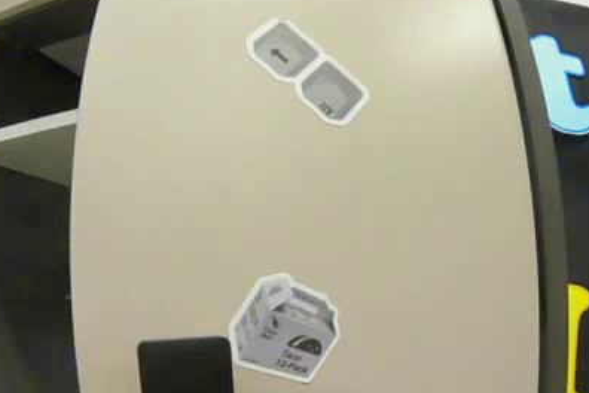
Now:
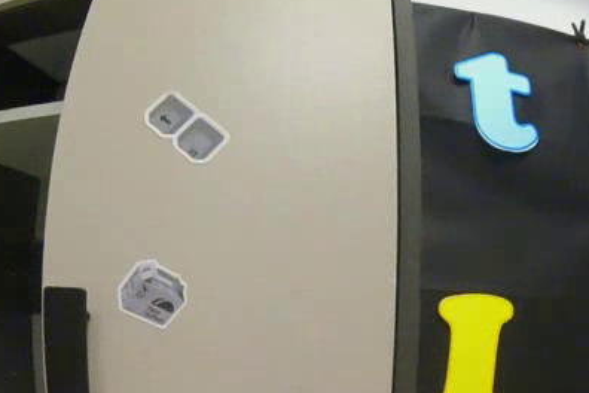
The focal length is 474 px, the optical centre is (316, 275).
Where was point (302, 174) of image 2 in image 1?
[433, 167]
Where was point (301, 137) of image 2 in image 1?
[425, 125]
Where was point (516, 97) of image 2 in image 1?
[572, 78]
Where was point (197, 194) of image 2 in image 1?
[312, 195]
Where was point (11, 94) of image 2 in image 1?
[58, 96]
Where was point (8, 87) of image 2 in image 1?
[45, 93]
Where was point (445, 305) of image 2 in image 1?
hidden
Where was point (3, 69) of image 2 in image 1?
[39, 74]
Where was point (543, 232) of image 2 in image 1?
out of view
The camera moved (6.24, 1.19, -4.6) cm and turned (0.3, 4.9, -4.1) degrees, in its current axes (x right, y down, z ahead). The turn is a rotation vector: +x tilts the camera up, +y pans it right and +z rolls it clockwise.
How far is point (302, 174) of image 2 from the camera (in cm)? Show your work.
In image 1: (433, 167)
Lens distortion: too large to triangulate
Estimated depth ≈ 32.9 cm
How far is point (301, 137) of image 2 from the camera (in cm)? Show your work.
In image 1: (425, 125)
Lens distortion: too large to triangulate
Estimated depth ≈ 33.0 cm
